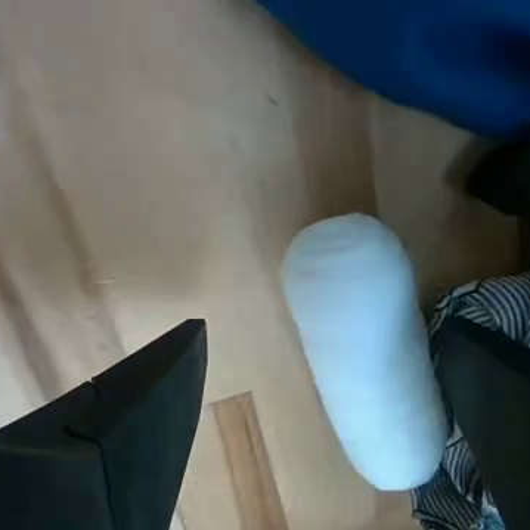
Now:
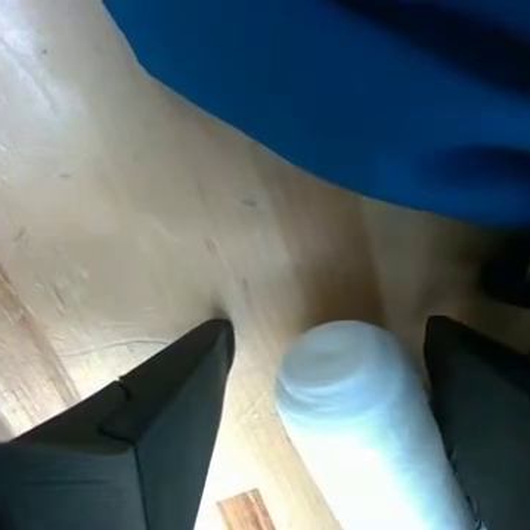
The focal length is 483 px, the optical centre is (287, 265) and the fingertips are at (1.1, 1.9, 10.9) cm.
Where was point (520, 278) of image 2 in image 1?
[502, 179]
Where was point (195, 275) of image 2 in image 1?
[216, 169]
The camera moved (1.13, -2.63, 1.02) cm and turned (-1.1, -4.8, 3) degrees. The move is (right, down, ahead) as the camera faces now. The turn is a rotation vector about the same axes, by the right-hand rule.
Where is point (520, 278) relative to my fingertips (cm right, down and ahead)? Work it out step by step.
Same point in image 1: (502, 179)
Lens distortion: small
With the camera's turn undone = (502, 179) rotated by (1.1, 4.8, -3) degrees = (548, 153)
Parallax in y = 153 - 278 = -125 px
Pixels from centre = 153 - 265 = -112 px
Depth = (focal length × move down - pixels from centre × move ahead) / parallax = (483 × (-2.63) - (-112) × 1.02) / (-125) = (-1270.29 - (-114.24)) / (-125) = -1156.05 / (-125) = 9.2 cm
Right of the camera = (x - centre x) × depth / focal length = (520 - 287) × 9.2 / 483 = 4.4 cm
Down from the camera = (y - centre y) × depth / focal length = (278 - 265) × 9.2 / 483 = 0.2 cm
Offset = (right, down, depth) - fingertips = (4.4, 0.2, 9.2) - (1.1, 1.9, 10.9) = (3.3, -1.7, -1.7) cm
Between the fingers? no
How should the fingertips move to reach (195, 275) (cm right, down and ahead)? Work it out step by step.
Same point in image 1: (216, 169)
Lens distortion: small
With the camera's turn undone = (216, 169) rotated by (1.1, 4.8, -3) degrees = (252, 163)
Parallax in y = 163 - 275 = -112 px
Pixels from centre = 163 - 265 = -102 px
Depth = (focal length × move down - pixels from centre × move ahead) / parallax = (483 × (-2.63) - (-102) × 1.02) / (-112) = (-1270.29 - (-104.04)) / (-112) = -1166.25 / (-112) = 10.4 cm
Right of the camera = (x - centre x) × depth / focal length = (195 - 287) × 10.4 / 483 = -2.0 cm
Down from the camera = (y - centre y) × depth / focal length = (275 - 265) × 10.4 / 483 = 0.2 cm
Offset = (right, down, depth) - fingertips = (-2.0, 0.2, 10.4) - (1.1, 1.9, 10.9) = (-3.1, -1.7, -0.5) cm
Between the fingers? maybe
